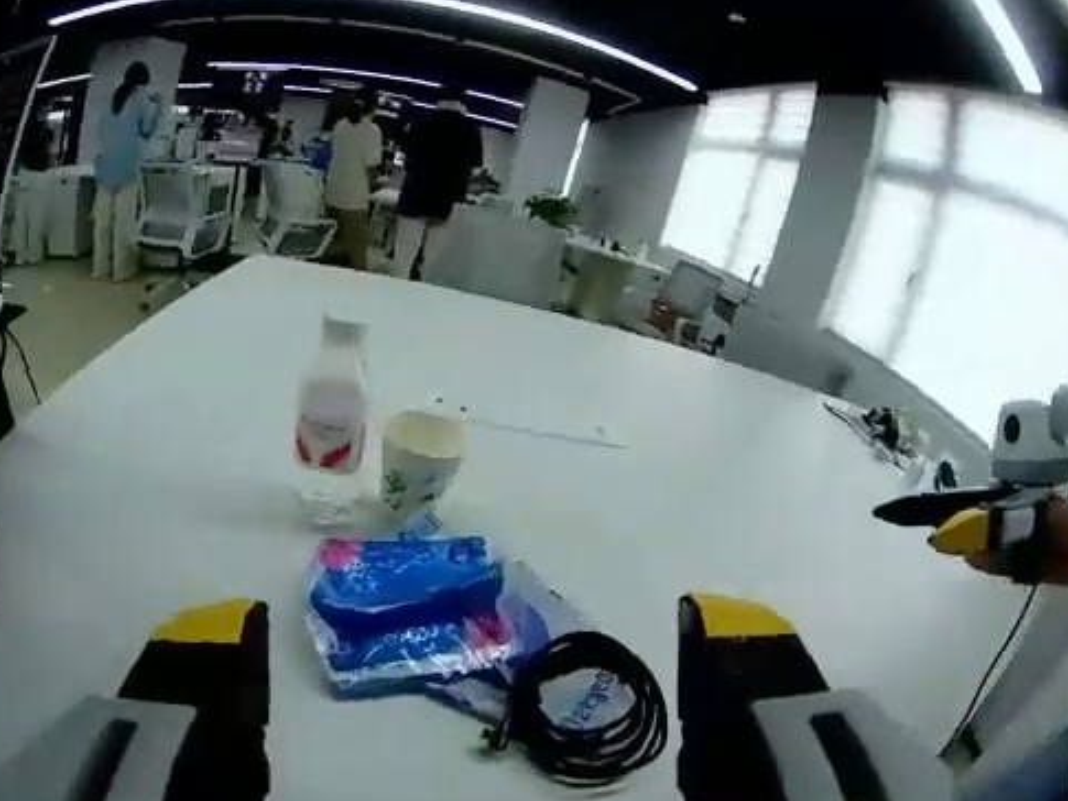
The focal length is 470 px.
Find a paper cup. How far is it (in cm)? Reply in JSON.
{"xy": [419, 463], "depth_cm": 35.6}
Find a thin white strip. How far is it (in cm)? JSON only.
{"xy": [527, 428], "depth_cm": 59.8}
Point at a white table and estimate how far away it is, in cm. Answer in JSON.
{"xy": [681, 472], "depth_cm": 59.4}
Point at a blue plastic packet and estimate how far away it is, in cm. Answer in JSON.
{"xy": [404, 610], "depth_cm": 27.1}
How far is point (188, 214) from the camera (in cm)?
214.6
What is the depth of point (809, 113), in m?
2.22
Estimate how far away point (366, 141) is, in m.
2.49
